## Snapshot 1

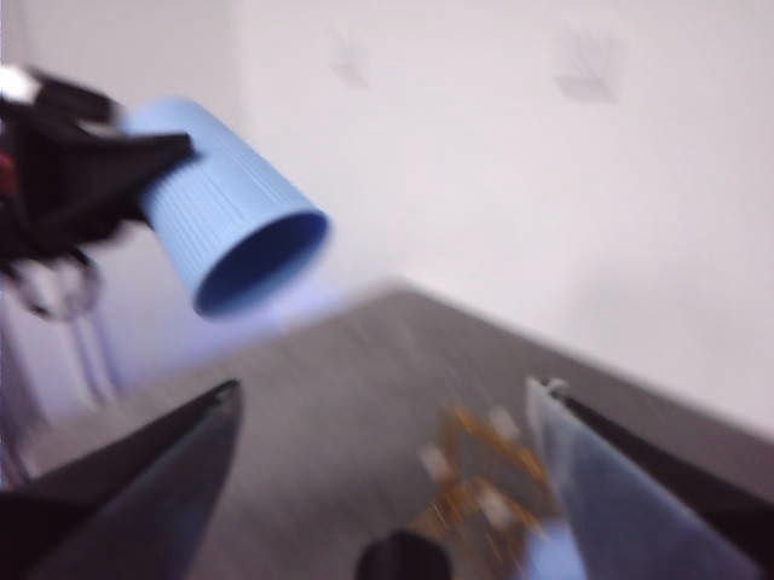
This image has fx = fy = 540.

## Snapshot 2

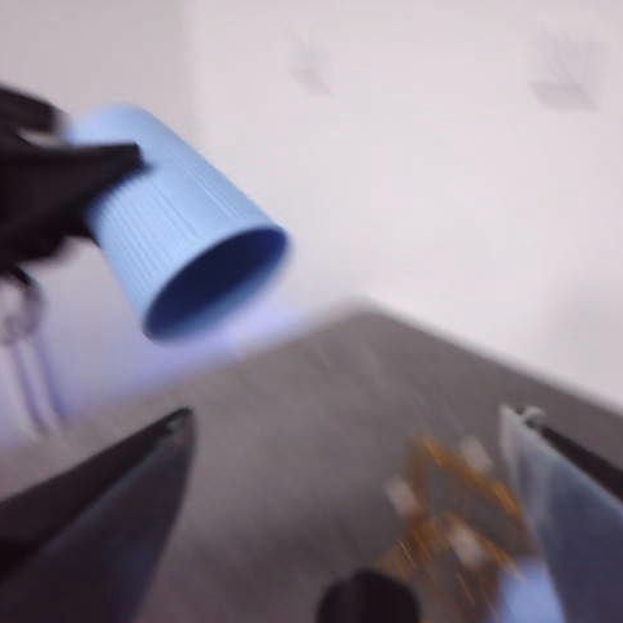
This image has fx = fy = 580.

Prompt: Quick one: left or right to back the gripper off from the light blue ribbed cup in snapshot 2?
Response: right

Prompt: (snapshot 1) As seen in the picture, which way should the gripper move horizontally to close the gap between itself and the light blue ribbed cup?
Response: left

